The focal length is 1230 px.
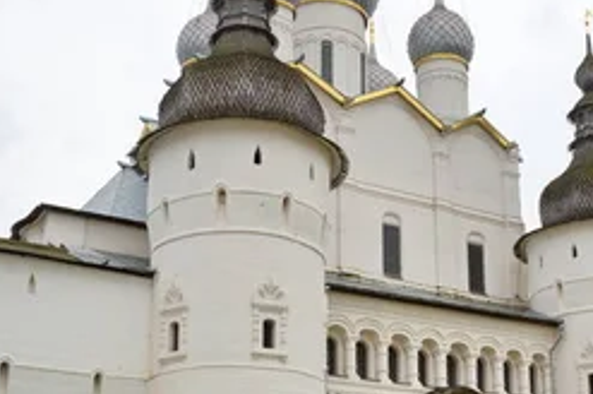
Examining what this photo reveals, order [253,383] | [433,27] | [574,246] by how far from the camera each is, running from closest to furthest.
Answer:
[253,383], [574,246], [433,27]

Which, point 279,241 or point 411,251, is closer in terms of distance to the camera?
point 279,241

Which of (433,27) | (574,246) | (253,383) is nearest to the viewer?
(253,383)

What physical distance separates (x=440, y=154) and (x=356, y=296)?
7354mm

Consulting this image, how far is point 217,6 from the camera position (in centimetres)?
3052

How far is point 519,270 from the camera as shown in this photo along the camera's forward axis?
36130 mm

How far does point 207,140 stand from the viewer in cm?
2749

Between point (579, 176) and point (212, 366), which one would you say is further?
point (579, 176)

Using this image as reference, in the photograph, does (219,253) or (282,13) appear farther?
(282,13)

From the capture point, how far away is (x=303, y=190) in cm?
2777

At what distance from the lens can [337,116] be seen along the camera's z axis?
33862 millimetres

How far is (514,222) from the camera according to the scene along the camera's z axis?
3655cm

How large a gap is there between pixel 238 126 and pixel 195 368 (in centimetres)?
543

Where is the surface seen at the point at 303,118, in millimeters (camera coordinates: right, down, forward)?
(172, -1759, 27996)

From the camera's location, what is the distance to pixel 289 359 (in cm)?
2631

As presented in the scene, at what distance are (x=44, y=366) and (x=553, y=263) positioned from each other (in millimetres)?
15271

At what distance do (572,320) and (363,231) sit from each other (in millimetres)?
6306

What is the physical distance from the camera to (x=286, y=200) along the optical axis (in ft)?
89.6

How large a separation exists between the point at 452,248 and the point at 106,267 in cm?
1156

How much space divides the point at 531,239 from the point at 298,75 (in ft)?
32.8

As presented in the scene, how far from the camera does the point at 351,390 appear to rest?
28.9 meters

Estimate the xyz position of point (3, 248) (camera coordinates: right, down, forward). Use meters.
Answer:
(-5.97, 1.06, 25.45)

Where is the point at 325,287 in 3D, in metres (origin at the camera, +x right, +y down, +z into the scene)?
(0.67, 2.07, 28.23)
